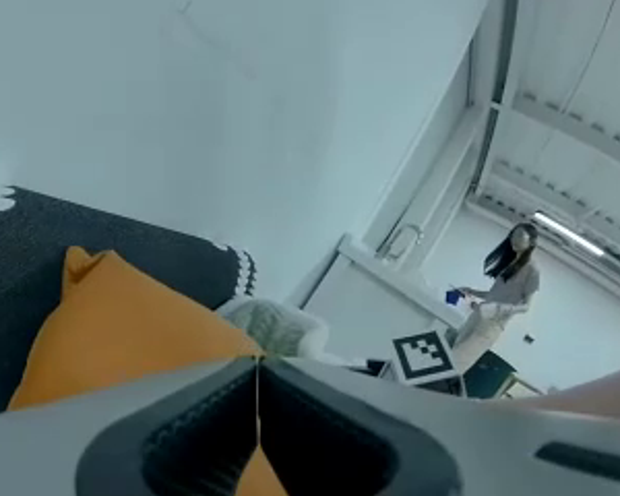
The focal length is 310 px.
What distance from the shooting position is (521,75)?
2.274 m

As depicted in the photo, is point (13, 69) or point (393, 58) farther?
point (393, 58)

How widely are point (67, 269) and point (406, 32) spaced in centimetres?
98.7

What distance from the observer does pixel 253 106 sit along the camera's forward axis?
50.0 centimetres

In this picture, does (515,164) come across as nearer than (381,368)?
No

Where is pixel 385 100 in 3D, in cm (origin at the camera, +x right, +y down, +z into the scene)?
(24.0, -44.2, 88.6)

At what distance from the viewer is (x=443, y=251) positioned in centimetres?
507.7

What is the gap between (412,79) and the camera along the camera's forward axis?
3.156 ft

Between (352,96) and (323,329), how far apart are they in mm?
560

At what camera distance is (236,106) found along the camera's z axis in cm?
47.1

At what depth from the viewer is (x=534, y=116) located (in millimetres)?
2471

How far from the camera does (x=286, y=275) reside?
38.24 inches

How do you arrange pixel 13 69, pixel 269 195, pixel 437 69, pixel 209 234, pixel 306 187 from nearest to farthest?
pixel 13 69 < pixel 209 234 < pixel 269 195 < pixel 306 187 < pixel 437 69

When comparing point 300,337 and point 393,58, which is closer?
point 300,337

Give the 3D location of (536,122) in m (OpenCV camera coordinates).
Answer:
(2.126, -1.075, 2.490)

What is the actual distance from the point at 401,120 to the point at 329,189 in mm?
435

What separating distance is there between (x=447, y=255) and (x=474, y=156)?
1.927m

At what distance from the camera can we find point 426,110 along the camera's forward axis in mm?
1220

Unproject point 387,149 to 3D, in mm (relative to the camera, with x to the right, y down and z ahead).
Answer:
(285, -348, 1091)

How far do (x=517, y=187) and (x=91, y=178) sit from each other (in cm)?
479.7

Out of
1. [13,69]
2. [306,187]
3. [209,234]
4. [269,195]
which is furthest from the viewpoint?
[306,187]

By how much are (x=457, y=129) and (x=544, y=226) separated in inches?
113.06

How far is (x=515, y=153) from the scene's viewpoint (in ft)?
11.512
